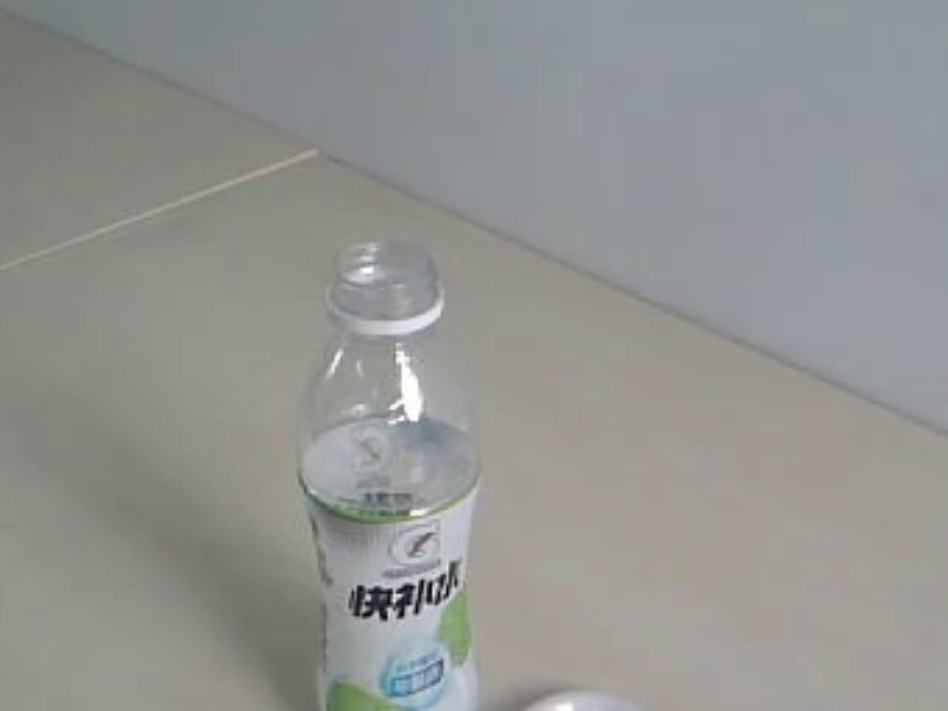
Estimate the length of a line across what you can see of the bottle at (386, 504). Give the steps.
Actual size ≈ 5.6 cm
Opposite edges: (308, 504), (472, 504)
Apparent size = 472 − 308 = 164 px
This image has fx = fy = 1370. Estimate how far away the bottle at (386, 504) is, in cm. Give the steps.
Distance = focal length × actual size ÷ apparent size = 1370 × 5.6 ÷ 164 = 46.8 cm
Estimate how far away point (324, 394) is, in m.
0.452
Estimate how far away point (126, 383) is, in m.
0.803
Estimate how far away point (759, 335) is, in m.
0.810
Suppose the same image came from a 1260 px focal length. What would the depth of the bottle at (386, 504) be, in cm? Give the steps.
Distance = focal length × actual size ÷ apparent size = 1260 × 5.6 ÷ 164 = 43.0 cm
